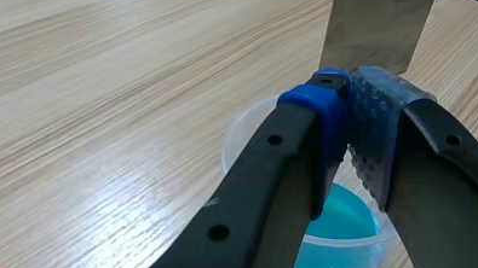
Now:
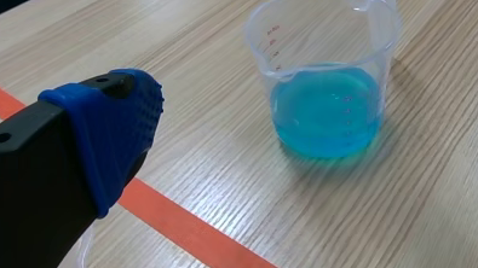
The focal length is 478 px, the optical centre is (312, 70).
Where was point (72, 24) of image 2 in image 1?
[3, 45]
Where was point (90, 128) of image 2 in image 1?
on the gripper
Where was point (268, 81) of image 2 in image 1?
hidden
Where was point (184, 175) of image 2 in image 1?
out of view
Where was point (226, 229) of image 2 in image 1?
out of view
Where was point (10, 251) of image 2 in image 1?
on the gripper
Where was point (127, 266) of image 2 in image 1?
out of view
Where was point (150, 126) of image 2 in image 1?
on the gripper
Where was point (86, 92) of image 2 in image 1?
on the gripper
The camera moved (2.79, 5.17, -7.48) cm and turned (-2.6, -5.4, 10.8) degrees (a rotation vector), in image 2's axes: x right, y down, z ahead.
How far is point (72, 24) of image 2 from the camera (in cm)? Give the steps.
Same point in image 1: (3, 45)
Lens distortion: small
Without the rotation = (3, 45) rotated by (2.6, 5.4, -10.8) degrees = (62, 76)
Parallax in y = 76 − 24 = 52 px
Pixels from centre = 76 − 70 = 6 px
Depth = (focal length × move down − pixels from centre × move ahead) ÷ parallax = (478 × 5.17 − 6 × (-7.48)) ÷ 52 = (2471.26 − (-44.88)) ÷ 52 = 2516.14 ÷ 52 = 48.4 cm
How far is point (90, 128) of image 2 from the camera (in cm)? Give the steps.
Same point in image 1: it moves with the camera, so can't triangulate
Estimated depth ≈ 8.6 cm
